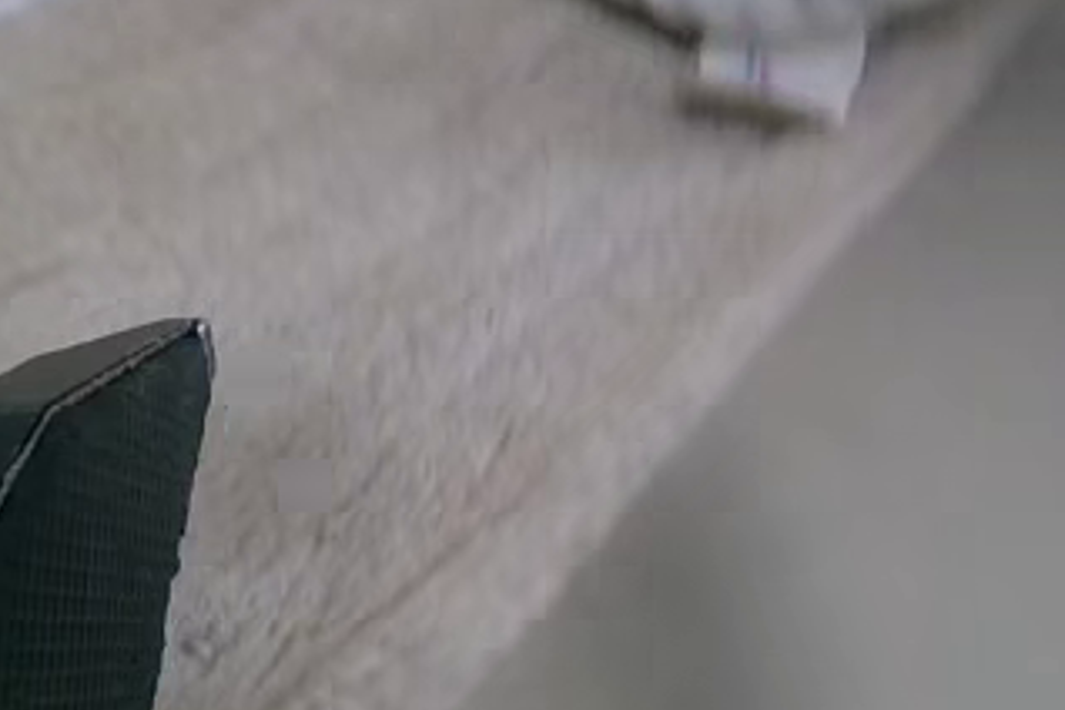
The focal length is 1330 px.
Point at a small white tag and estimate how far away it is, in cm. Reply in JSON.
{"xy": [802, 78], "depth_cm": 20.8}
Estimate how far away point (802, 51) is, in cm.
21.3
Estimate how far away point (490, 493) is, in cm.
14.6
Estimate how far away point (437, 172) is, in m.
0.18
